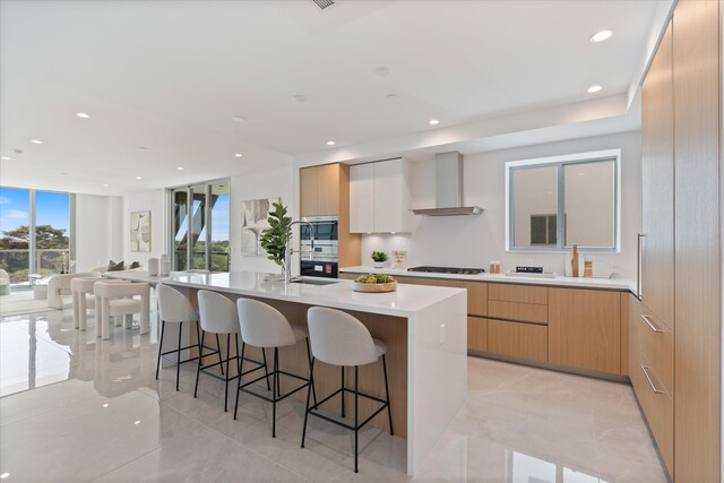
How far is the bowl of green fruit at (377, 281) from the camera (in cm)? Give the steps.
Edges: (353, 283), (397, 283)
Real size ≈ 31.8 cm
Size in pixels = 397 − 353 = 44 px
Focal length ≈ 350 px
Distance from the camera = focal length × real size ÷ size in pixels = 350 × 31.8 ÷ 44 = 253.0 cm
